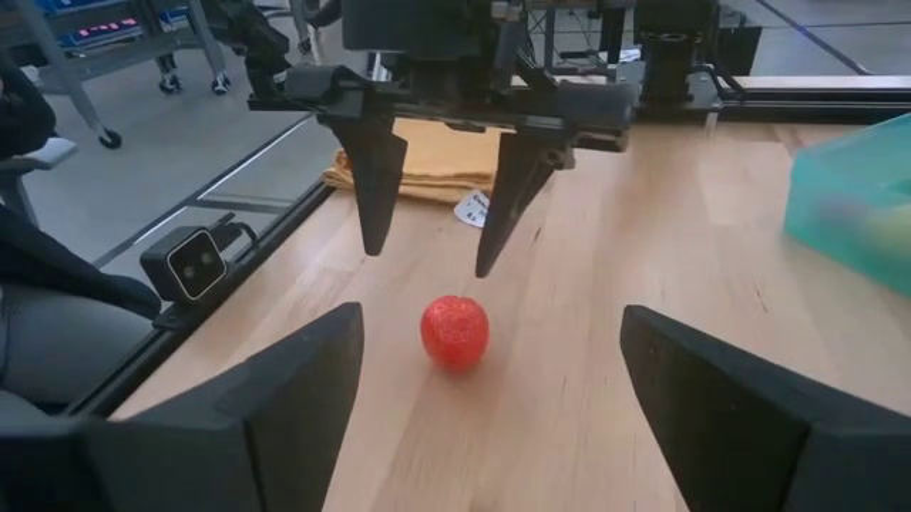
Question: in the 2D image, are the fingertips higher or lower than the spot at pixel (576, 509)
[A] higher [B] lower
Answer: A

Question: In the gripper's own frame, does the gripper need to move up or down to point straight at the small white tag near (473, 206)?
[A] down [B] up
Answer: A

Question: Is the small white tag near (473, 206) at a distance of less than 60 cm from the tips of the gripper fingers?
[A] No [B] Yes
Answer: B

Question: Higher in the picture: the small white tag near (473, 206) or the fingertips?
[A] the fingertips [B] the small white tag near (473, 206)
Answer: B

